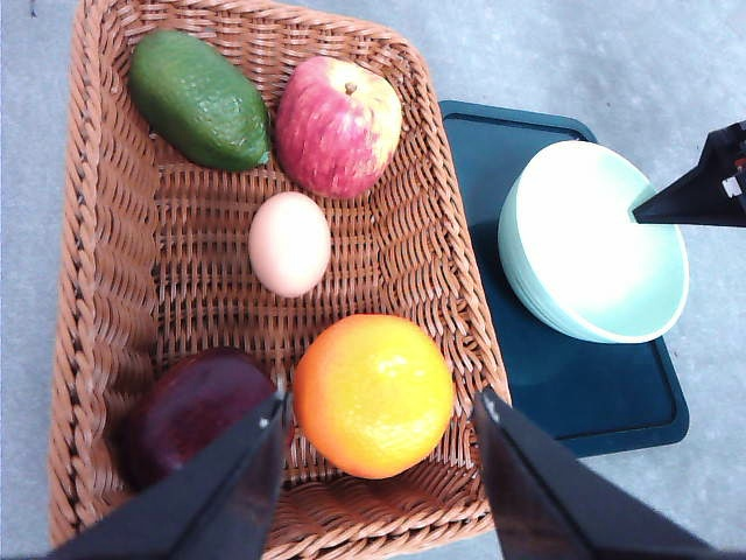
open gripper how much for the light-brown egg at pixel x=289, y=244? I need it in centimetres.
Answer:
About 4.2 centimetres.
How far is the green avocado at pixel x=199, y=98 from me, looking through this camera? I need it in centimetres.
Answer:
That's 27.3 centimetres.
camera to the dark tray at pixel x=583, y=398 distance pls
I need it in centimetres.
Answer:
It's 35.8 centimetres away.
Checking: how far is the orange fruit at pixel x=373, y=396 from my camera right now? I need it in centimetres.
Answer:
Roughly 23.5 centimetres.
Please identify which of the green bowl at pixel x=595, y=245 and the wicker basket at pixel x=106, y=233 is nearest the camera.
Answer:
The wicker basket is nearer.
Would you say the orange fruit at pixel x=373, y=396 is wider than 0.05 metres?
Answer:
yep
